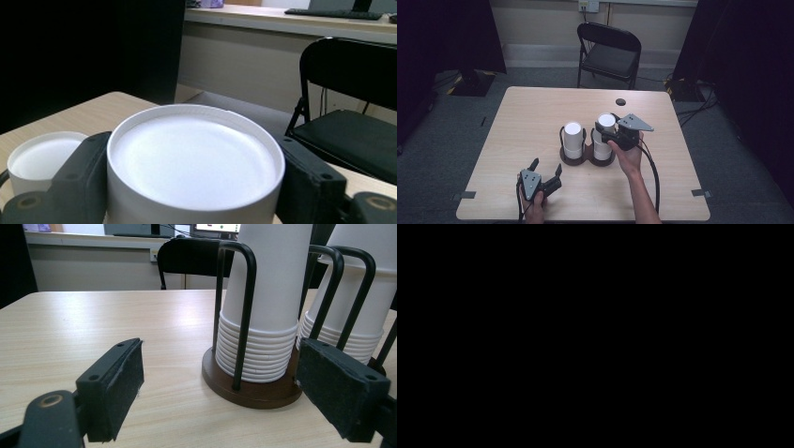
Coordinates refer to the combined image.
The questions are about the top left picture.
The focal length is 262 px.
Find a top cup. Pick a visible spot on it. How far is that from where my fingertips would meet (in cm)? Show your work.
Where the fingertips would meet: at (185, 149), depth ≈ 11.2 cm
Top cup: at (193, 171), depth ≈ 8.2 cm
Forward = object depth - fingertip depth = 8.2 - 11.2 = -3.0 cm
Right of the fingertips ≈ 0.0 cm
Down from the fingertips ≈ 0.5 cm
Total distance = √(forward² + right² + down²) = √((-3.0)² + 0.0² + 0.5²) = 3.0 cm
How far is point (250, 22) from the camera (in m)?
1.38
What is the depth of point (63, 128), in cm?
50.2
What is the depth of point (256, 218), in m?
0.07
